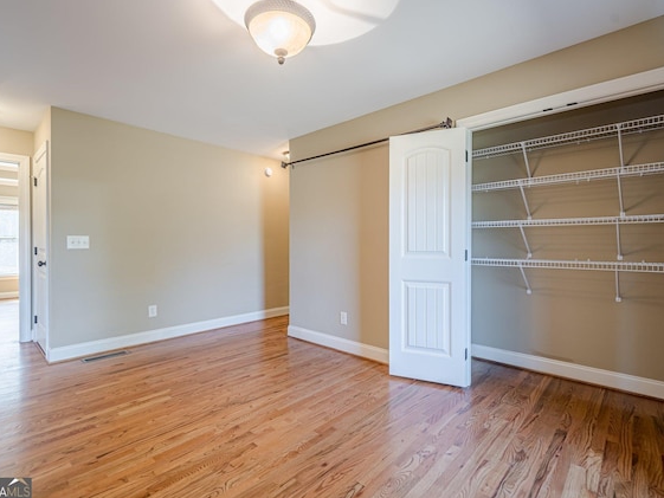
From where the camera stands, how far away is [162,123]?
381 cm

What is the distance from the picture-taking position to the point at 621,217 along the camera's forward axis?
2.46 m

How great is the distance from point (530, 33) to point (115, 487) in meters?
3.48

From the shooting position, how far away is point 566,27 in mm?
2103

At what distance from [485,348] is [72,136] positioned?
185 inches

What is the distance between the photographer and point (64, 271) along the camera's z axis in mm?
3445

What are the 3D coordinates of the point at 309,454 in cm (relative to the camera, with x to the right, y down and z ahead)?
(-12, 115, 188)

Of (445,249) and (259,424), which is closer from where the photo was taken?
(259,424)

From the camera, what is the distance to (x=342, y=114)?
11.6 feet

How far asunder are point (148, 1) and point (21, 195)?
3527mm

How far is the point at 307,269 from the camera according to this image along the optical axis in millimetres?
4135

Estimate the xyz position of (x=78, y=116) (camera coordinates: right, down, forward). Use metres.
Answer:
(-2.61, -1.36, 3.50)

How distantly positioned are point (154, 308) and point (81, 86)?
241 centimetres

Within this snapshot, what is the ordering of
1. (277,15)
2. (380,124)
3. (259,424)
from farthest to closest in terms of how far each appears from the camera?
(380,124), (259,424), (277,15)

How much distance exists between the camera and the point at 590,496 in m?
1.55

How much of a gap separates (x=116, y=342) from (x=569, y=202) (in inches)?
188

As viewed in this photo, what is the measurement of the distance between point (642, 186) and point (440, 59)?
5.96 feet

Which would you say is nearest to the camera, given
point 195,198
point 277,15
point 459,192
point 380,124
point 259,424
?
point 277,15

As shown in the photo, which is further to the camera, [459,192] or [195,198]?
[195,198]

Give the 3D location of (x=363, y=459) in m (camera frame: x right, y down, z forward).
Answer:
(0.18, 1.15, 1.83)

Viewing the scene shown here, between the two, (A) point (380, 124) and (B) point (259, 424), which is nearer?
(B) point (259, 424)

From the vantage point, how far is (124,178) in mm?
3844

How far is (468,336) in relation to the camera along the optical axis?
2.72m
